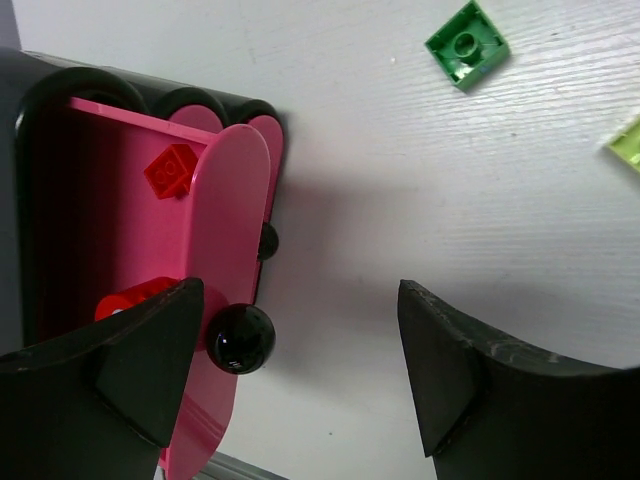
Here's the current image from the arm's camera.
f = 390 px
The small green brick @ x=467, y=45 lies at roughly 21.7 centimeters from the camera.
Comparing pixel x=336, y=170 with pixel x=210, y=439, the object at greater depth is pixel x=336, y=170.
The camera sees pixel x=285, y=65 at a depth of 29.9 centimeters.
